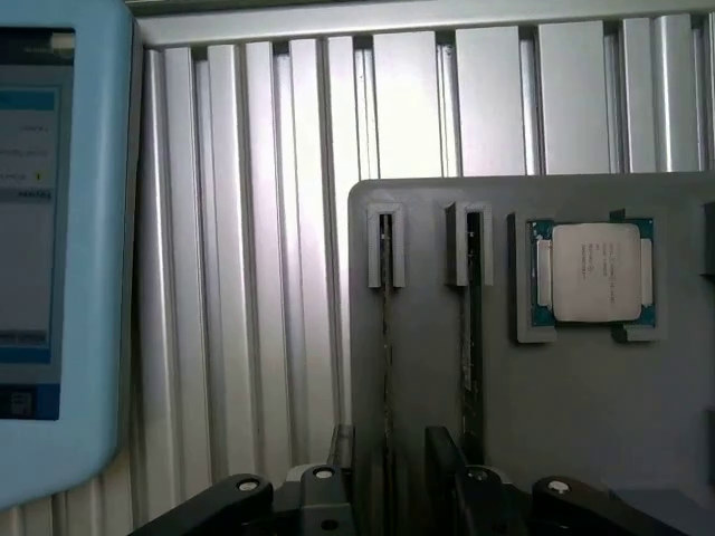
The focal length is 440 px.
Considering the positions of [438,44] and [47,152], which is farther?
[438,44]

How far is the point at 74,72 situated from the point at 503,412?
0.239 meters

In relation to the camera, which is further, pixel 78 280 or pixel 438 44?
pixel 438 44

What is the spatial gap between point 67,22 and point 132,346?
0.478ft

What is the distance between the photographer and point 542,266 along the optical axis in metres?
0.189

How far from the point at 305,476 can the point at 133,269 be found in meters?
0.156

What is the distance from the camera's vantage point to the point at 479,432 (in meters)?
0.188

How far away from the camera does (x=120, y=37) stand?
185mm

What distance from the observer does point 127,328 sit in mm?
193

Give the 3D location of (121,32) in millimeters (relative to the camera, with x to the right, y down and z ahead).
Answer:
(-100, -103, 186)

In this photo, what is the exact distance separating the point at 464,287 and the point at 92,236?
15.9cm

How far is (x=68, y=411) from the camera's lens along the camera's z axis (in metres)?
0.177

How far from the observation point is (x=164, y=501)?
0.213 meters

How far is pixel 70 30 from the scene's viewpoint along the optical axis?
18.3 cm

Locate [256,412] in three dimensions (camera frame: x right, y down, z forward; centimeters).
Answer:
(-4.9, 6.8, 21.5)

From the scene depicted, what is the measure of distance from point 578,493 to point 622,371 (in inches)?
5.03

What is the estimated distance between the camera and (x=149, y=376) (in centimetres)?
21.5

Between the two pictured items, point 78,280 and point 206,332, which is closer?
point 78,280

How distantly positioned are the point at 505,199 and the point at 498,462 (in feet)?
0.399

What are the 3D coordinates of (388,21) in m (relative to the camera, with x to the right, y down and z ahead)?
(0.015, -0.122, 0.212)

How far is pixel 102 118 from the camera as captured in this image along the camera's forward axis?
182mm
